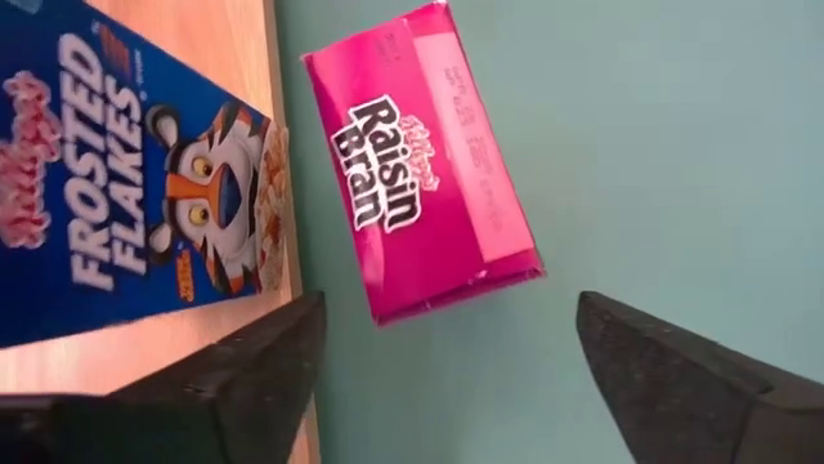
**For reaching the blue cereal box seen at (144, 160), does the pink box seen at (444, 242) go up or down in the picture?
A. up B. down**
A

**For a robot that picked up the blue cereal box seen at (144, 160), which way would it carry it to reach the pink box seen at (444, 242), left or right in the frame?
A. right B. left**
A

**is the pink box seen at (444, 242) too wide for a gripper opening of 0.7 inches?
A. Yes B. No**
A

